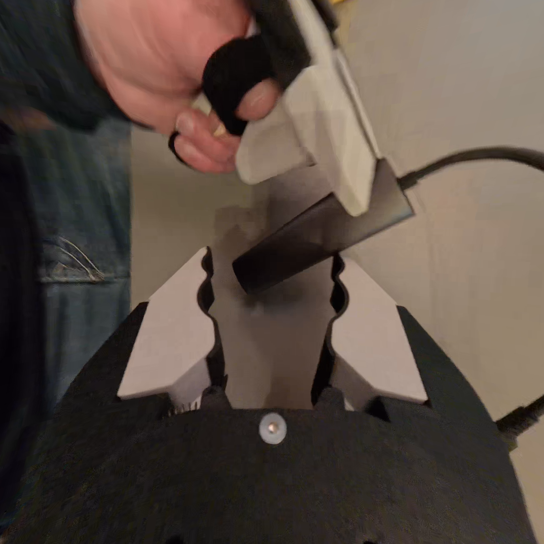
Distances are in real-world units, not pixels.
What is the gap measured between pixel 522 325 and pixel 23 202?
1.429 ft

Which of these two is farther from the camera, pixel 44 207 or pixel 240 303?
pixel 44 207

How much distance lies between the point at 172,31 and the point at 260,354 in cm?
18.0

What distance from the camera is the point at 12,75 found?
0.143m

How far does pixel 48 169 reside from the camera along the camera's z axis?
25.6 cm

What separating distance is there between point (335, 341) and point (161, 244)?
0.625 ft

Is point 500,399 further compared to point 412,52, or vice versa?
point 412,52

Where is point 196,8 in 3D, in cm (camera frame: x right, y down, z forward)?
(-3.1, -10.9, 9.4)

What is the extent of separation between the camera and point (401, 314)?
0.279 ft

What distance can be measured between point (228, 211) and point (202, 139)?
7.2 centimetres

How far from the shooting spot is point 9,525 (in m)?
0.215

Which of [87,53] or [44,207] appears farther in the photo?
[44,207]

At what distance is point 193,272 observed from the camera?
0.106 m

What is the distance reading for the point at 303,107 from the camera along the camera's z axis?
8.5 centimetres

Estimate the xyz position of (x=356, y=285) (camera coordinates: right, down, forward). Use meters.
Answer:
(0.037, 0.006, 0.100)

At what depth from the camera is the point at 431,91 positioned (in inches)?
8.04

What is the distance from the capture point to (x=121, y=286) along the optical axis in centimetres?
24.8

